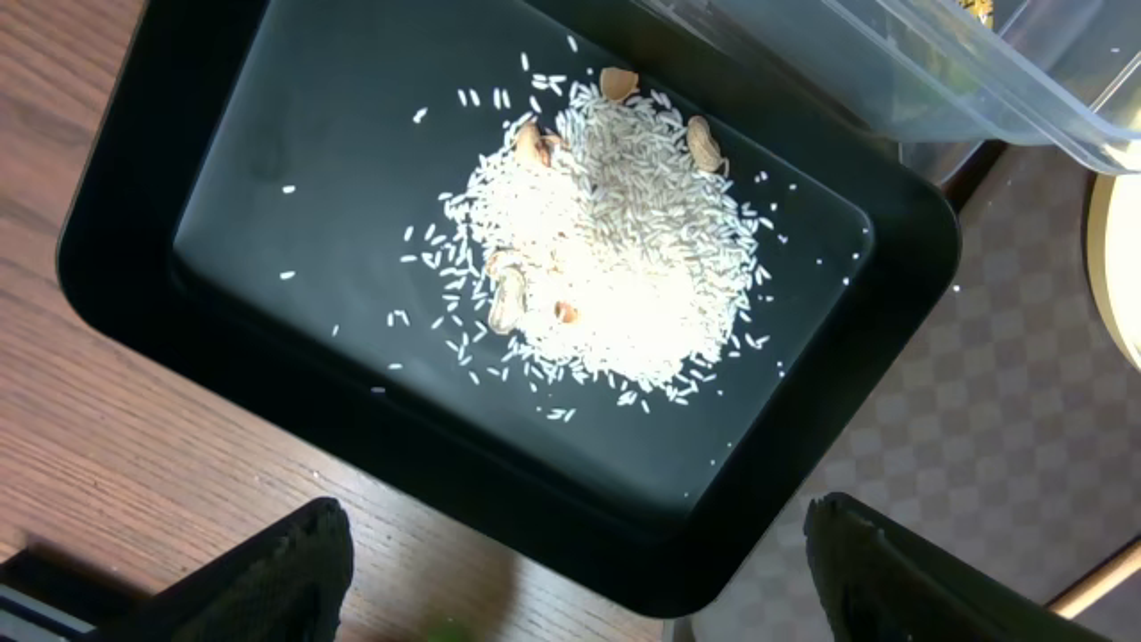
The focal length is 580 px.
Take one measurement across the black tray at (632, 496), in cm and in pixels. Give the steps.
Actual span ≈ 27.3 cm
Edges: (134, 42), (850, 416)
Span in pixels = sqrt((850 - 134)^2 + (416 - 42)^2) = 808 px
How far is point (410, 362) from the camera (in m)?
0.244
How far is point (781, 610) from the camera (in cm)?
26.5
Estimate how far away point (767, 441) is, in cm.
23.9
